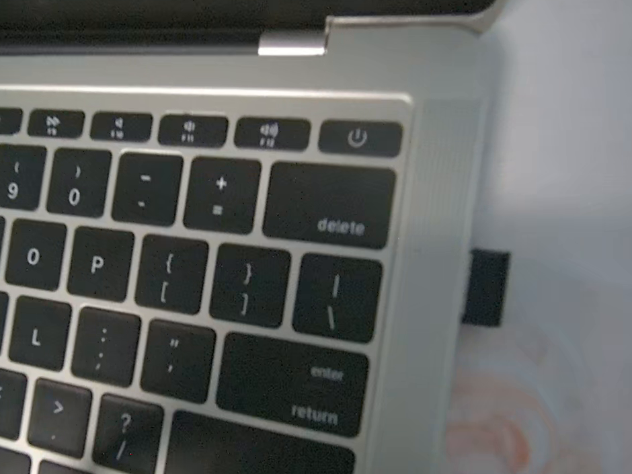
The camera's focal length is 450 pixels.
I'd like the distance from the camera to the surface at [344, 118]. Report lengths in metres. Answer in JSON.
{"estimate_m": 0.111}
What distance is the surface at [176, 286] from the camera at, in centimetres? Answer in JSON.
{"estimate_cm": 10.3}
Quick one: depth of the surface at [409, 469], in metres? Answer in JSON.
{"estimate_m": 0.094}
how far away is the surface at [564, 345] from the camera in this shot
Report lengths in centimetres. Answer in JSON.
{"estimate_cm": 10.8}
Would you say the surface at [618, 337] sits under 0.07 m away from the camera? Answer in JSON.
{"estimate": false}
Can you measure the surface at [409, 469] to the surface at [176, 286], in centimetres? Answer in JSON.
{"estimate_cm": 6.2}
